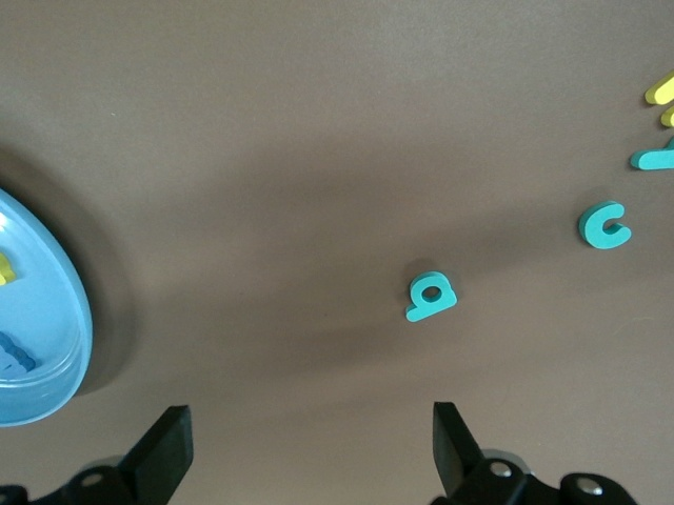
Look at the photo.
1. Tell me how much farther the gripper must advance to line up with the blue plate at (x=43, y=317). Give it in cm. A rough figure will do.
Still 11 centimeters.
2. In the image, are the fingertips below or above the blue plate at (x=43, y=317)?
The fingertips appear below the blue plate at (x=43, y=317) in the image.
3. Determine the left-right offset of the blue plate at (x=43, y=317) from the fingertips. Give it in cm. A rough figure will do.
For the blue plate at (x=43, y=317): 19 centimeters to the left.
